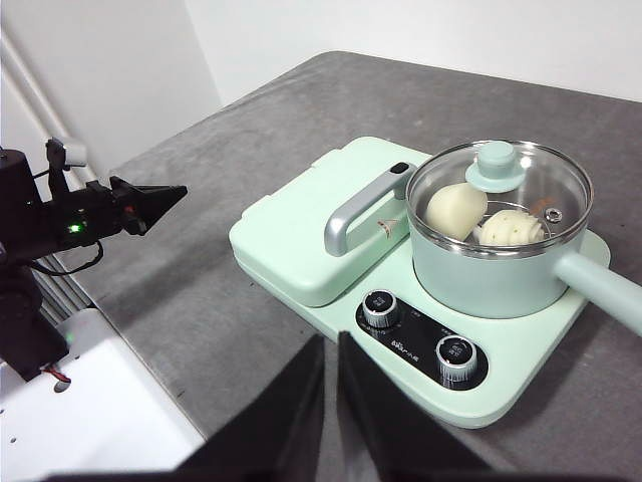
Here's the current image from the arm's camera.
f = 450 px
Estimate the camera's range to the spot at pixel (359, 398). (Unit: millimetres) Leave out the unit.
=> 86
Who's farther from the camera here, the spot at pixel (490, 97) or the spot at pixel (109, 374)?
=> spot at pixel (490, 97)
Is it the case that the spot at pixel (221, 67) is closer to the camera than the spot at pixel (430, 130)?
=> no
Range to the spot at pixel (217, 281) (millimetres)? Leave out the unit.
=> 600
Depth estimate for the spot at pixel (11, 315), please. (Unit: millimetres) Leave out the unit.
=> 483
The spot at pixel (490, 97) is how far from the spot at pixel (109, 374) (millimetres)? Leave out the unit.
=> 728
